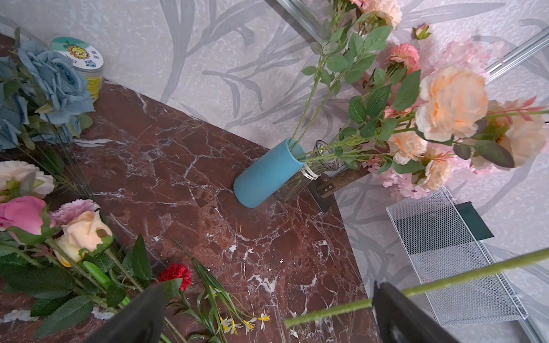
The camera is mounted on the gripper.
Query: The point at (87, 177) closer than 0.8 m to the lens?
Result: yes
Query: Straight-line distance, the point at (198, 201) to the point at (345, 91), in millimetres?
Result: approx 563 mm
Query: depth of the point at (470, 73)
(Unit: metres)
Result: I'd say 0.222 m.
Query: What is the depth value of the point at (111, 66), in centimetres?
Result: 51.8 cm, roughly.
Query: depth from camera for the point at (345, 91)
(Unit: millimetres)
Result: Somewhere near 715 mm.
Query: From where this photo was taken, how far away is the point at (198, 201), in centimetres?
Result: The camera is 51.7 cm from the point at (198, 201).
